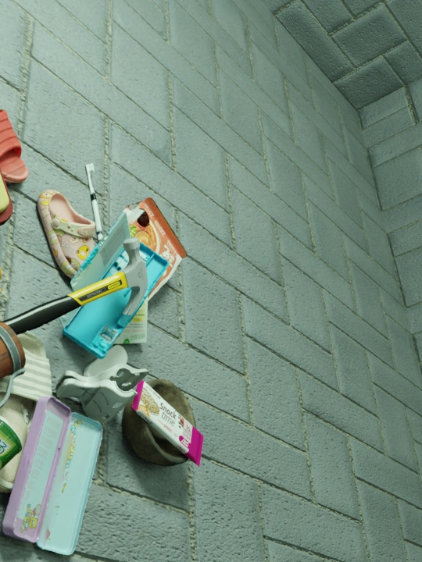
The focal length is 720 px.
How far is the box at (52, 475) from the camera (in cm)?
110.2
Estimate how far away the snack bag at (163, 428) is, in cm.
130.5
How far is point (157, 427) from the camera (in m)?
1.31
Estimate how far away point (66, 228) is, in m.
1.33
